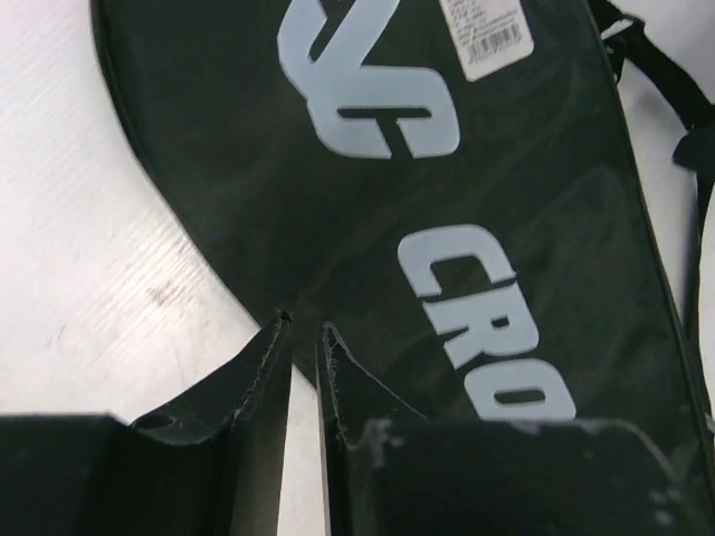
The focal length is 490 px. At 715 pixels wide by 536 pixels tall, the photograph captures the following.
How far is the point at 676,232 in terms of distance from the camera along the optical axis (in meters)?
0.300

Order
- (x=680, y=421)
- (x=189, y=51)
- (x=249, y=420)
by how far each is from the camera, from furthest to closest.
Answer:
(x=680, y=421) > (x=189, y=51) > (x=249, y=420)

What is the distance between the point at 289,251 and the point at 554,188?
14.2cm

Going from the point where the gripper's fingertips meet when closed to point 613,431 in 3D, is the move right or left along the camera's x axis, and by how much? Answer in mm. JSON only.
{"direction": "right", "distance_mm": 36}

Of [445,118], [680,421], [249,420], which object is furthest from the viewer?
[680,421]

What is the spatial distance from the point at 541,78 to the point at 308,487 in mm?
262

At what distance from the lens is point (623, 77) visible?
0.910ft

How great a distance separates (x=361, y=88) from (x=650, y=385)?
24.8cm

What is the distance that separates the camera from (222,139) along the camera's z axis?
8.92 inches

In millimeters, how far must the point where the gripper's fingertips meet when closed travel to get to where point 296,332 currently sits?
115

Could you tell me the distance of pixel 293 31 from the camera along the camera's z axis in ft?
0.721

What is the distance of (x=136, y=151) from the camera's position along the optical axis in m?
0.229

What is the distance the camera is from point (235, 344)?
0.269 m

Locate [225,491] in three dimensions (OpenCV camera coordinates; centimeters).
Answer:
(-1.7, 2.9, 6.0)

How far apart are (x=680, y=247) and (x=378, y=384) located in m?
0.284

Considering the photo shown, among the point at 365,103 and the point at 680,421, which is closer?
the point at 365,103

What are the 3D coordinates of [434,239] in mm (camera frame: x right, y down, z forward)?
(39, -15, 259)

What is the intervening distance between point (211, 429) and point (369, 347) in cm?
20.2

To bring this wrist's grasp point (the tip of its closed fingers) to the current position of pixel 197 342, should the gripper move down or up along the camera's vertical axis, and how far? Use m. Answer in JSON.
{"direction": "down", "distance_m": 0.023}

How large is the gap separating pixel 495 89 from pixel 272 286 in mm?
150

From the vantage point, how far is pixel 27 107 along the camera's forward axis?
0.755ft

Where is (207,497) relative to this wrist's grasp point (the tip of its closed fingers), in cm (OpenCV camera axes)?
(0.0, 0.7, -9.5)

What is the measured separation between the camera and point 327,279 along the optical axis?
0.836 feet

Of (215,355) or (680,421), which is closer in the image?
(215,355)

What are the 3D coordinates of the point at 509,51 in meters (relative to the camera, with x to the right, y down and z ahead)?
(0.074, -0.105, 0.242)

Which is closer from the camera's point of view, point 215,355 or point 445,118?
point 445,118

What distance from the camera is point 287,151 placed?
0.233m
